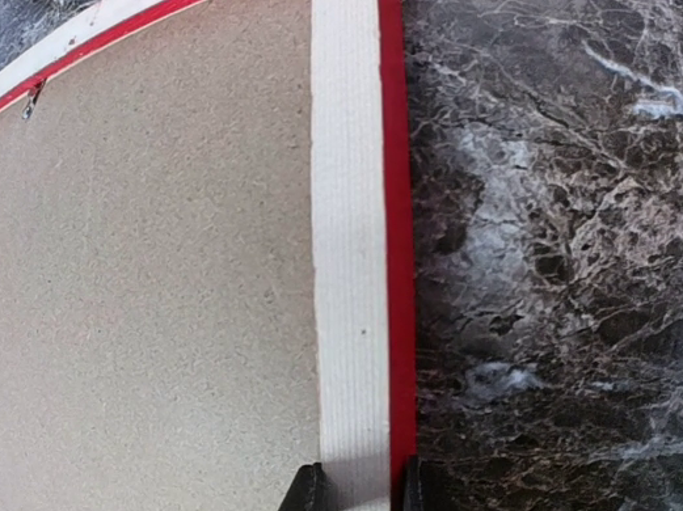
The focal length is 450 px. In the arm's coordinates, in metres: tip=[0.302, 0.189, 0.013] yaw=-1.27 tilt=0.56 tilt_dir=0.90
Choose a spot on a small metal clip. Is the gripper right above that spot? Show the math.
Small metal clip: at (37, 89)
Spot straight below the gripper: (366, 483)
Gap right in the picture ≈ -0.155 m
Gap up in the picture ≈ 0.125 m
Picture right, in the arm's axes = (cos(yaw), sin(yaw)) = (cos(-1.27), sin(-1.27)) = (0.296, -0.955)
Picture up, in the arm's axes = (-sin(yaw), cos(yaw)) = (0.955, 0.296)
Move = gap right * picture right + gap up * picture up = -0.155 * (0.296, -0.955) + 0.125 * (0.955, 0.296) = (0.073, 0.185) m
Target = tip + move = (0.302, 0.189) + (0.073, 0.185) = (0.375, 0.374) m
Distance to move = sqrt(0.073^2 + 0.185^2) = 0.199 m
Lined up (within 0.02 m)? 0.199 >= 0.02, so no
